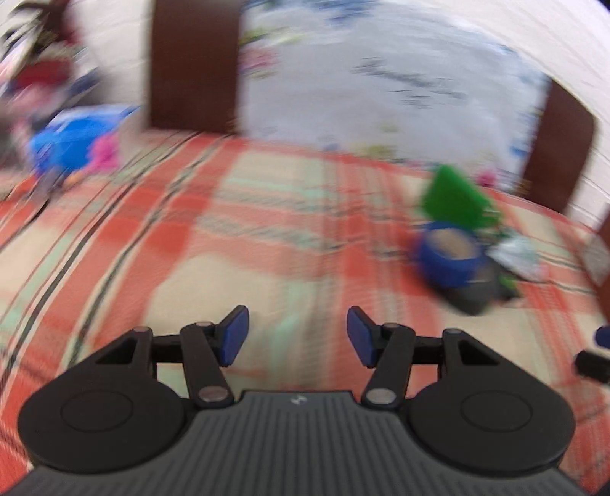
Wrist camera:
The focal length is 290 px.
(1) Of the blue tape roll at <450, 255> and point <469, 219>, which is a longer way from the camera? Format: JSON
Solution: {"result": "point <469, 219>"}
(2) Along the viewing direction, how far away is point <470, 53> (centimeters)? Format: JSON
Solution: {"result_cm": 28.0}
(3) Less than 30cm between the lens and point <468, 204>? Format: JSON
Solution: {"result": true}
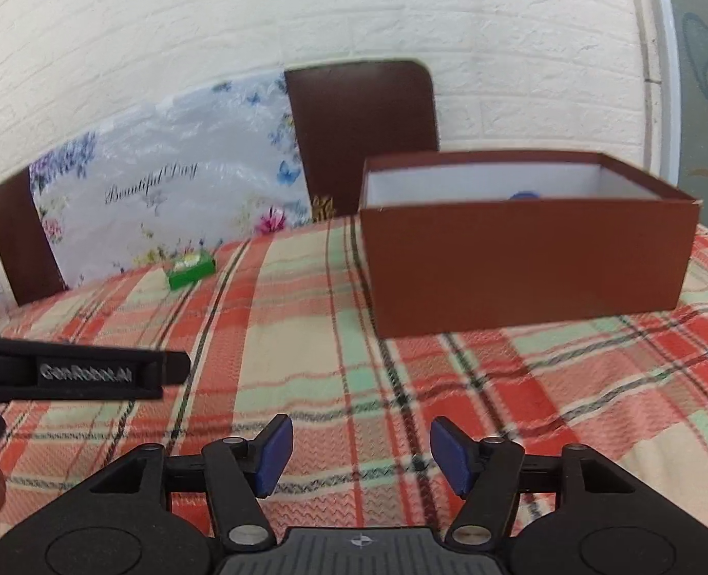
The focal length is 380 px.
(4) Of the green box at <190, 269> and point <233, 231>, which is a longer way from the camera? Format: JSON
Solution: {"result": "point <233, 231>"}
(5) Along the viewing direction, how far away is point <72, 207> (centimeters)? Format: JSON
Solution: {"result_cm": 50.6}
(6) Less than 40cm between the lens and point <479, 255>? Format: JSON
Solution: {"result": true}
